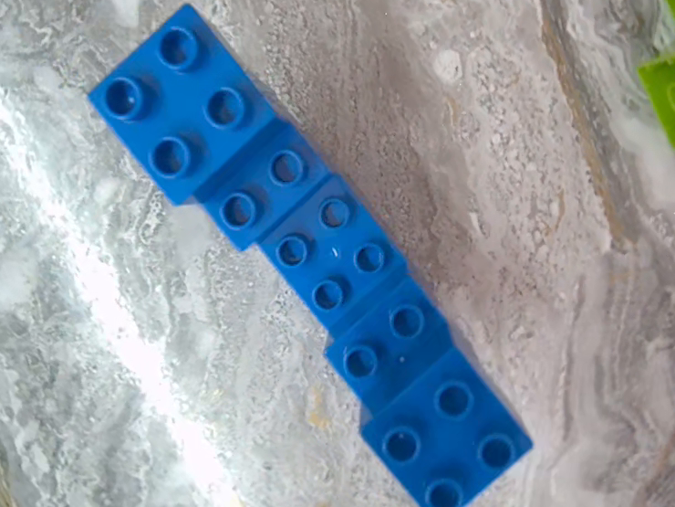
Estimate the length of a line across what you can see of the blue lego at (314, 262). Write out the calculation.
Physical size ~ 12.6 cm
Edges: (139, 46), (493, 482)
Size in pixels = sqrt((493 - 139)**2 + (482 - 46)**2) = 562 px
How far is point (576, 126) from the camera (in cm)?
22.2
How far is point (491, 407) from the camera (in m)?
0.148
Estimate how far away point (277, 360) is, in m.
0.227
